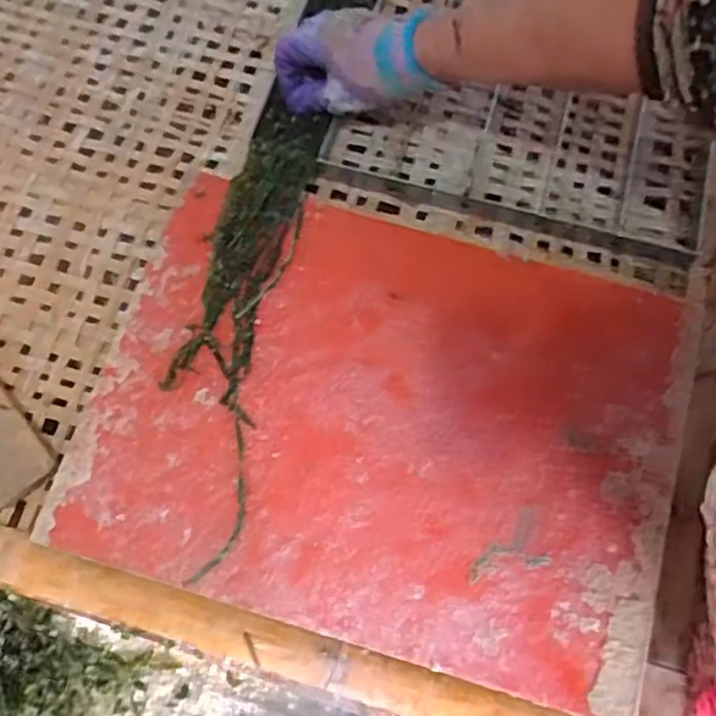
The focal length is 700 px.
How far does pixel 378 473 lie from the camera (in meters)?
0.476

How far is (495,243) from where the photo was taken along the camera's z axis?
0.600 m

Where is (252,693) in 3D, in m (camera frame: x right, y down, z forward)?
(-0.081, 0.256, 0.509)

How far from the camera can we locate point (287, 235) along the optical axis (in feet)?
1.793

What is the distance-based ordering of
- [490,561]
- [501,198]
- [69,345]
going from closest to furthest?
1. [490,561]
2. [69,345]
3. [501,198]

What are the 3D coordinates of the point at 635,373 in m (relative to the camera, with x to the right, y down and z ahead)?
(0.201, 0.013, 0.519)

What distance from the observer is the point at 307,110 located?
62.6 cm

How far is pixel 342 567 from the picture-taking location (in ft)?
1.477

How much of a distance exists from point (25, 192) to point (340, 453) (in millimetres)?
340

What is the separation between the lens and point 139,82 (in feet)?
2.098

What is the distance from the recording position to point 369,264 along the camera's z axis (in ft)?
1.793

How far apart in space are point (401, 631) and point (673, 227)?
39.8 centimetres

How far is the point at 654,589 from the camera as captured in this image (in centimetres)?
45.6

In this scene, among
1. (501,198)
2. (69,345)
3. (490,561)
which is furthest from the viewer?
(501,198)

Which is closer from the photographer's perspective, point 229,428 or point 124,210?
point 229,428

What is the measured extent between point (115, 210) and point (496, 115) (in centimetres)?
33.9

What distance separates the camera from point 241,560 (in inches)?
17.66

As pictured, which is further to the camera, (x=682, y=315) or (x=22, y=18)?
(x=22, y=18)

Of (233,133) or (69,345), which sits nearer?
(69,345)

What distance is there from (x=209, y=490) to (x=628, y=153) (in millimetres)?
461

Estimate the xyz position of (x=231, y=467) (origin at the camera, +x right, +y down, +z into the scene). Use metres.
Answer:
(-0.087, 0.076, 0.473)

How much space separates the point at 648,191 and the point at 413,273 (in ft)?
0.751

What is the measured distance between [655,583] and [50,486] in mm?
409
